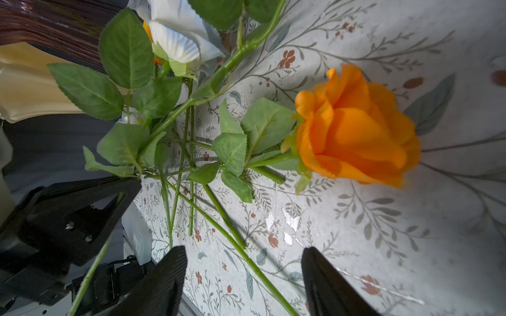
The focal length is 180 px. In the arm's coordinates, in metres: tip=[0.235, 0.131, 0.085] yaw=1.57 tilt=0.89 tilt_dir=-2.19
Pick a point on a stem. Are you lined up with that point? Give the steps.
Stem: at (208, 190)
Where the gripper would land if it went straight down: (312, 219)
Error right in the picture ≈ -0.155 m
Error up in the picture ≈ 0.003 m
Picture right, in the arm's axes = (cos(yaw), sin(yaw)) = (cos(1.57), sin(1.57)) = (0.001, 1.000)
Picture up, in the arm's axes = (-sin(yaw), cos(yaw)) = (-1.000, 0.001)
Move = error right · picture right + error up · picture up = -0.155 · (0.001, 1.000) + 0.003 · (-1.000, 0.001) = (-0.003, -0.155) m
New position = tip + move = (0.235, 0.131) + (-0.003, -0.155) = (0.232, -0.024) m
Length of the move = √((-0.003)² + (-0.155)²) = 0.155 m
Lined up (within 0.02 m)? 0.155 ≥ 0.02, so no
